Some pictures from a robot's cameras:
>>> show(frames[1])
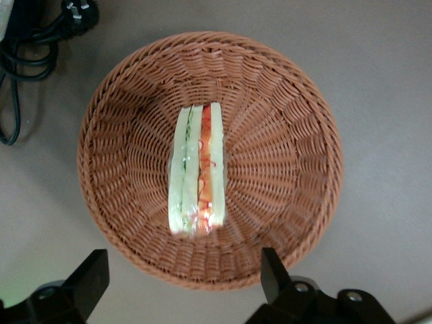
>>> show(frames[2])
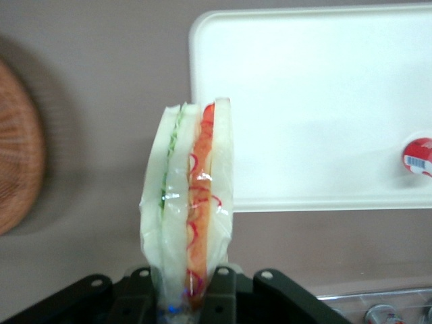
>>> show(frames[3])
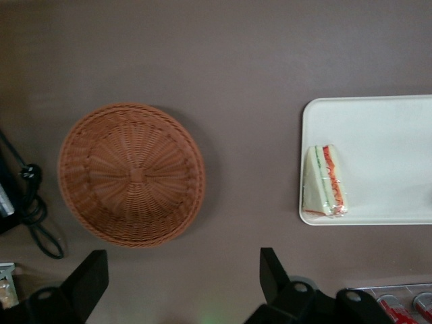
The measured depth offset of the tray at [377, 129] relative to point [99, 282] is 38.1 centimeters.
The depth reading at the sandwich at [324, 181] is 48.8 centimeters.
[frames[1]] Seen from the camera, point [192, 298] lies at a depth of 39.4 centimeters.
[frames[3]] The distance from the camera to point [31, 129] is 55.6 centimeters.
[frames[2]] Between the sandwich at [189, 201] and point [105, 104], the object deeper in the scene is point [105, 104].
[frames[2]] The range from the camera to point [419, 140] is 35.7 centimeters.
